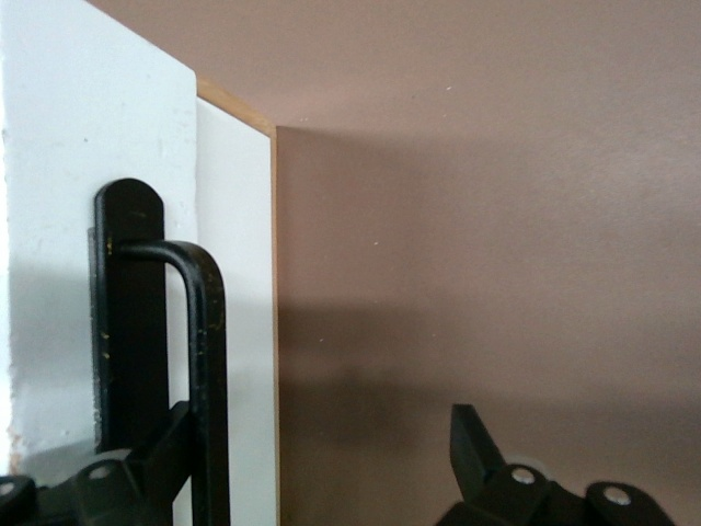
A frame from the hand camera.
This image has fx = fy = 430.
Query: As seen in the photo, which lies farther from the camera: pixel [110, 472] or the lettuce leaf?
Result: Lettuce leaf not visible
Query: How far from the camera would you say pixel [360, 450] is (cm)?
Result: 29
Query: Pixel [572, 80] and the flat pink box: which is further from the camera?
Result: Not found
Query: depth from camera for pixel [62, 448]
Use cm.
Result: 13
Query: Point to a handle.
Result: [206, 329]
